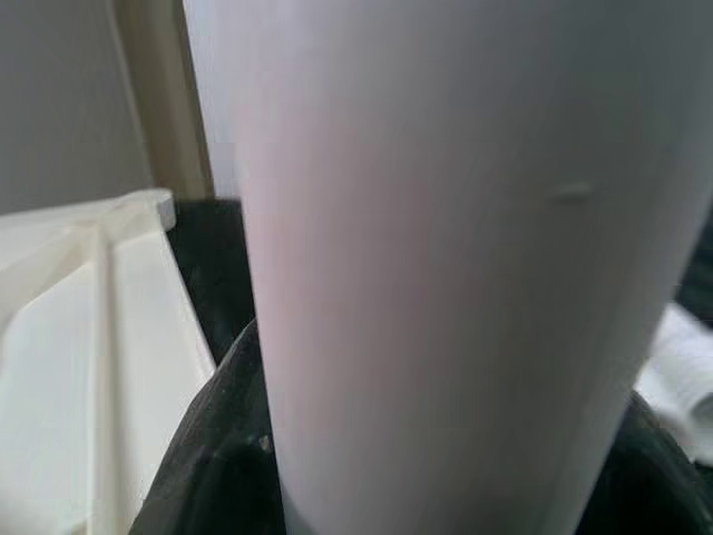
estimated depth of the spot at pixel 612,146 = 4.3 centimeters
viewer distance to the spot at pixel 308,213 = 4.9 centimeters
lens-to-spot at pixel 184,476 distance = 5.6 centimeters
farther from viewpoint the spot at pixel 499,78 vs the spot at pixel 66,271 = The spot at pixel 66,271
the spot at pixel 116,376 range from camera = 24.2 centimeters
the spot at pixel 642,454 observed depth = 6.1 centimeters
